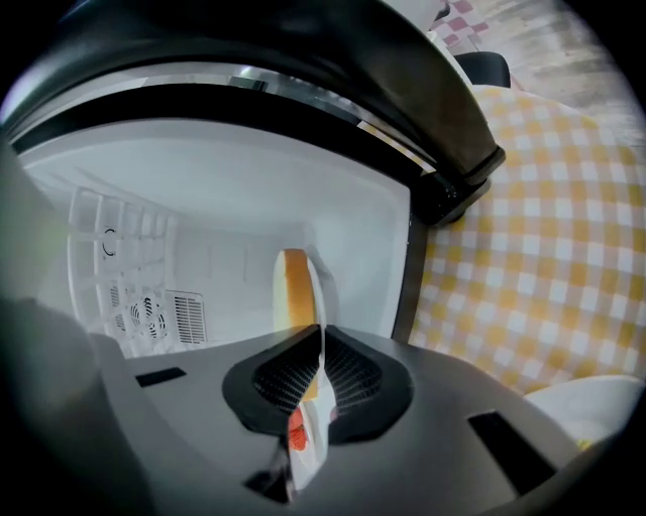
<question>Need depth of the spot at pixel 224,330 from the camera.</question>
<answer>0.226 m</answer>
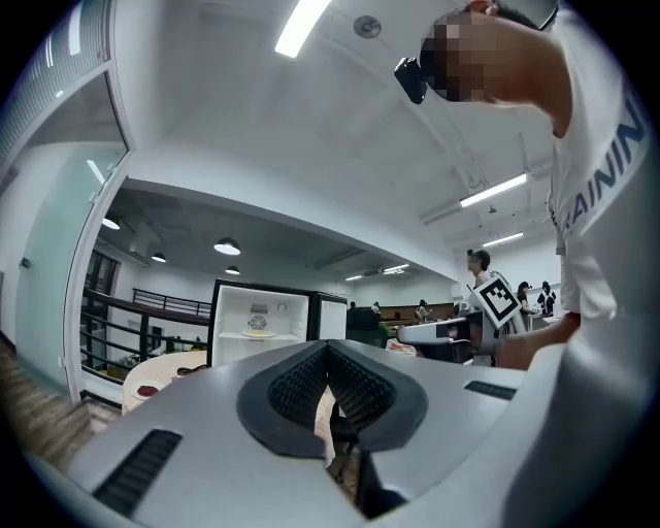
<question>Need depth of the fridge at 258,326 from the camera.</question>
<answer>0.727 m</answer>
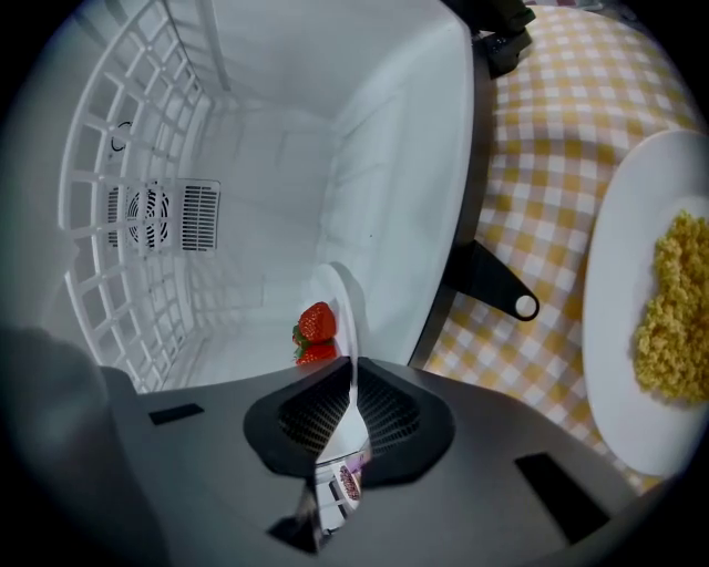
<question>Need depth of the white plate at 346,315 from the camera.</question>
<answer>0.130 m</answer>
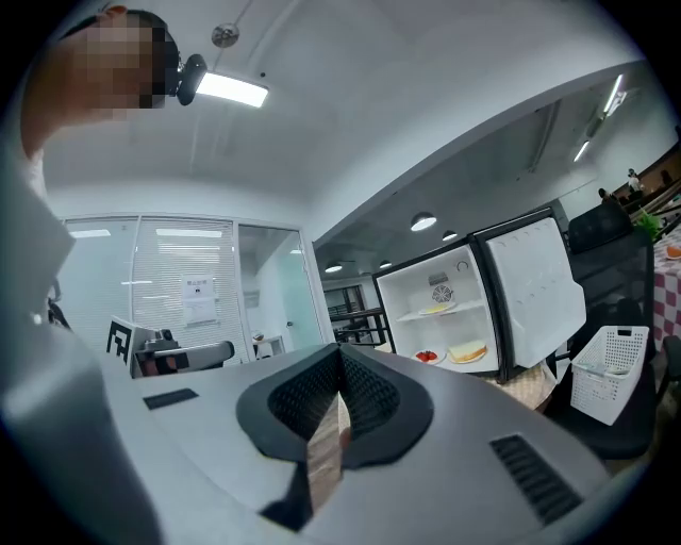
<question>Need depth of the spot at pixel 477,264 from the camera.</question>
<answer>0.381 m</answer>
